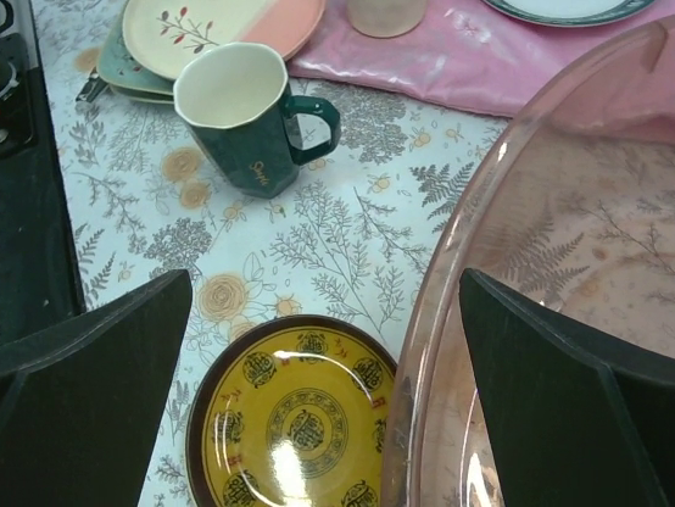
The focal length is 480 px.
**Question:** If this photo were printed as a transparency, would the mug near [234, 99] appear on the left or right when viewed face-down?
**Answer:** Right.

**Question:** If the camera turned away from the mug by mistake, from which edge of the view would the mug leave, right or left?
**Answer:** Left.

